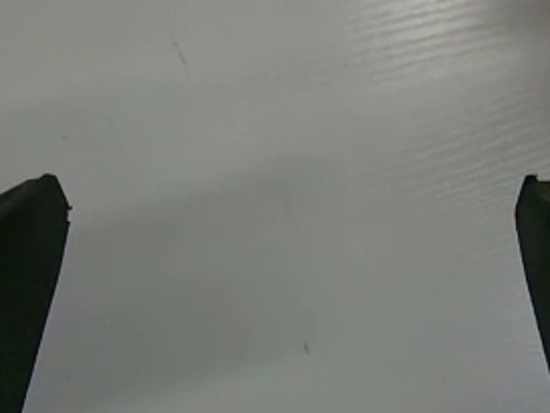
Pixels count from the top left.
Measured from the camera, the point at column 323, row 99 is 324 millimeters away.
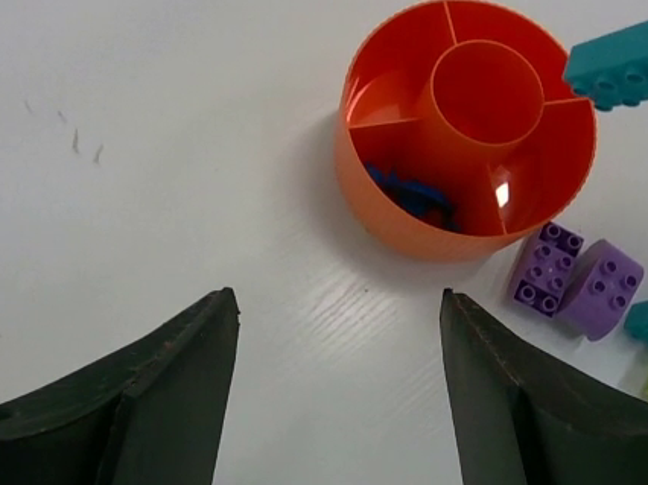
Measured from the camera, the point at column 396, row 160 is 367 millimeters away.
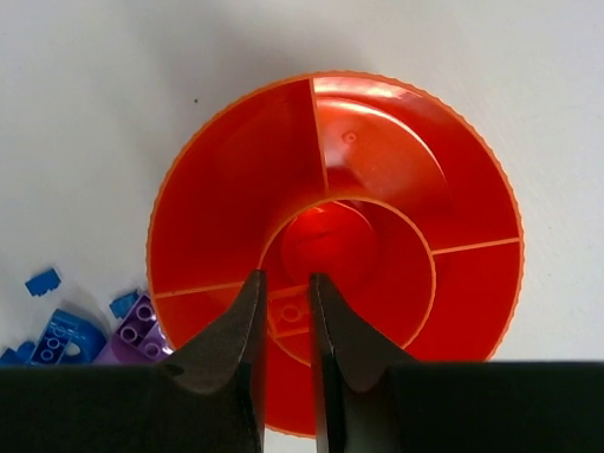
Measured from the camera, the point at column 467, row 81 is 263 millimeters away.
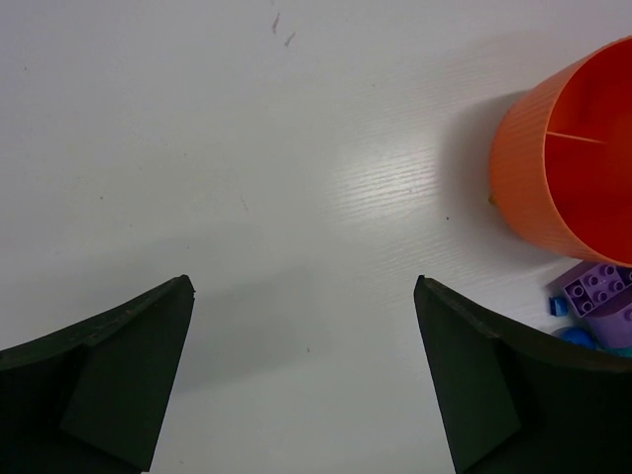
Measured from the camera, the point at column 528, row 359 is 70 millimeters away.
